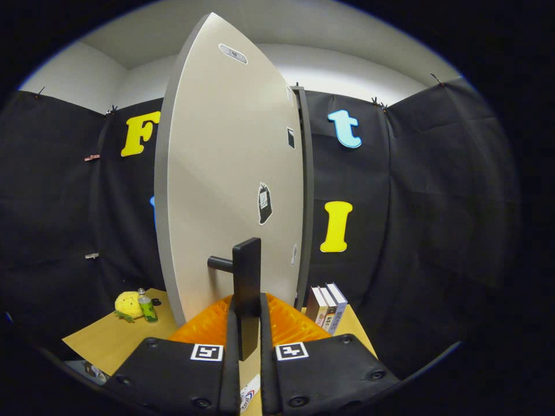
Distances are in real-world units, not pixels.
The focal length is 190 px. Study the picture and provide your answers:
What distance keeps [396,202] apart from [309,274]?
26.56 inches

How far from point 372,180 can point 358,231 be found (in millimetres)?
331

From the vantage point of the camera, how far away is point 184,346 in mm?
53

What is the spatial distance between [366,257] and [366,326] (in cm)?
59.6

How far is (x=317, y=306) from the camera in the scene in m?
0.54

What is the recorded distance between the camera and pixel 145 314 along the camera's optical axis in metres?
0.50

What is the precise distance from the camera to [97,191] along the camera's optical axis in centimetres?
72.1

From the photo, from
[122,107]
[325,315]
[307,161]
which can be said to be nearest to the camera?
[307,161]

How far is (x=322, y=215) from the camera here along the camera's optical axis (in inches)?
37.31

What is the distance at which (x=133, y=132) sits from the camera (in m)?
0.76

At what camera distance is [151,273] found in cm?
80.2

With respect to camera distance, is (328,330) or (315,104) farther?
(315,104)

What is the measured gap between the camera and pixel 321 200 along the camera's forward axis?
0.94 meters

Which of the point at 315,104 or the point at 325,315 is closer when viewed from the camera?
the point at 325,315

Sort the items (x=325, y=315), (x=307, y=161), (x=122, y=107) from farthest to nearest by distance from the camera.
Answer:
(x=122, y=107), (x=325, y=315), (x=307, y=161)

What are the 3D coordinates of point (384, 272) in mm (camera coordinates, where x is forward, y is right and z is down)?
(936, 653, 420)

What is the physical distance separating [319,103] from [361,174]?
0.52 m

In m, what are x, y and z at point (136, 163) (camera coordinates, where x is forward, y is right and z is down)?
(0.771, -0.730, -0.283)

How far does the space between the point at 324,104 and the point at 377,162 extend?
476mm

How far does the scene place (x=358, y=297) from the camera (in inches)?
39.43

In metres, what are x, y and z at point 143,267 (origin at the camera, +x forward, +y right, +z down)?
(0.797, -0.724, 0.372)

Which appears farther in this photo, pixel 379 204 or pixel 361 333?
pixel 379 204

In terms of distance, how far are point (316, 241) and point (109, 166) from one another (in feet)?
4.17
